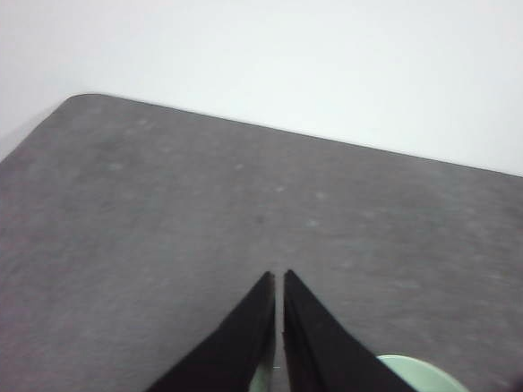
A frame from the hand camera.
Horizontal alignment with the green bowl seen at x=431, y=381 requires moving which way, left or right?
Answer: Right
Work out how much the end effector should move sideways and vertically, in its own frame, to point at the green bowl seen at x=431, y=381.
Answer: Right 13.0 cm, then down 21.3 cm
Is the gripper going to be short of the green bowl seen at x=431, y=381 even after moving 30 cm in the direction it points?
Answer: No
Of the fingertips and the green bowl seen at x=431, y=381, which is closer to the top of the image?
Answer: The fingertips
